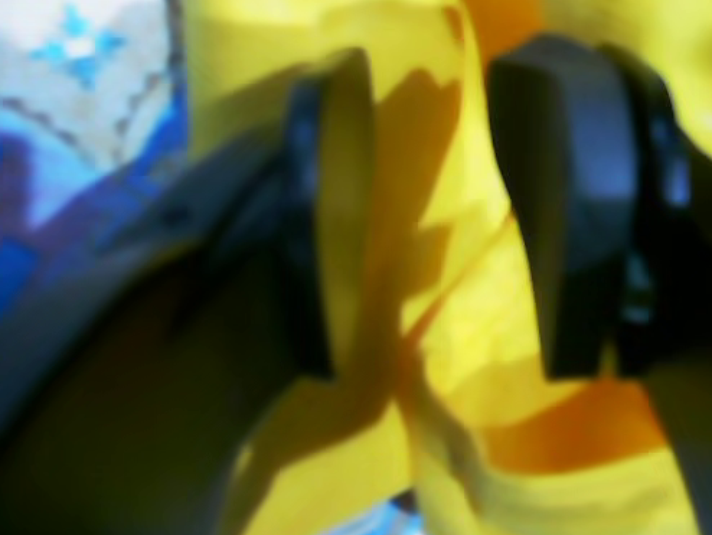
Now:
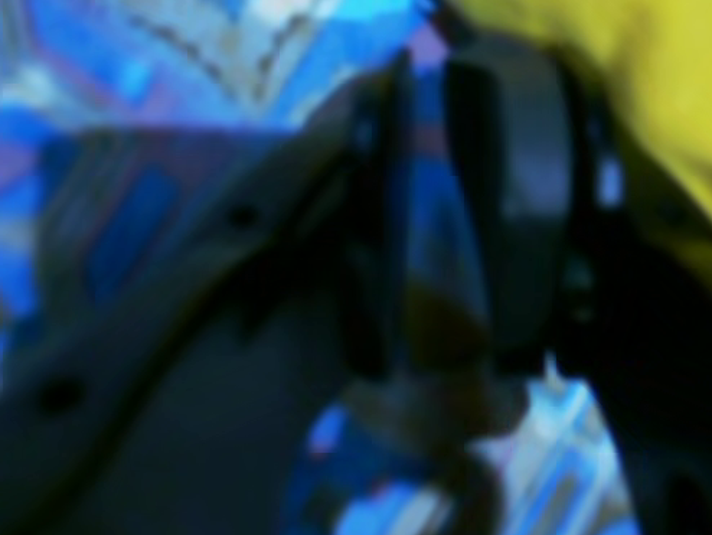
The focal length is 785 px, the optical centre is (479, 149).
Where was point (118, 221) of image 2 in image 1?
out of view
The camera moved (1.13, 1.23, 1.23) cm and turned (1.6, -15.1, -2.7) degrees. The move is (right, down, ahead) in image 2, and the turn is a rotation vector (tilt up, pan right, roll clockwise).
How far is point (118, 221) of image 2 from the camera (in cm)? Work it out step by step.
In image 1: out of view, so can't triangulate
Depth by eye ≈ 12.1 cm
